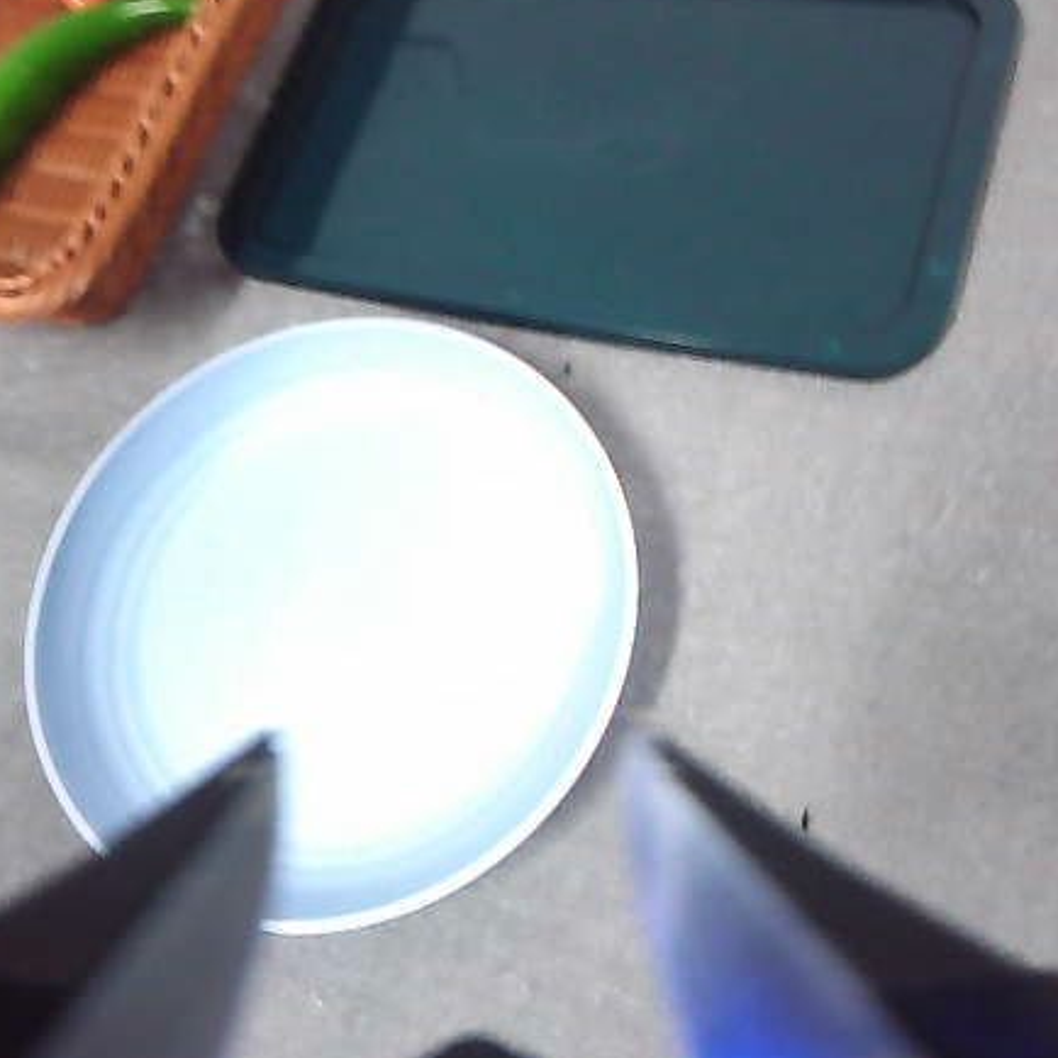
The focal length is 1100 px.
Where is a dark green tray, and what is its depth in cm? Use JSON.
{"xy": [695, 159], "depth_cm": 39.0}
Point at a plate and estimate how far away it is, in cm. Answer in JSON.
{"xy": [349, 547], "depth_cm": 37.5}
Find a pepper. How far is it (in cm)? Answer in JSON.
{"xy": [13, 96], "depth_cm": 45.1}
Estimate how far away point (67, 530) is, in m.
0.378
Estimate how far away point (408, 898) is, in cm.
31.8
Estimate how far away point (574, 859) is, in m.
0.320
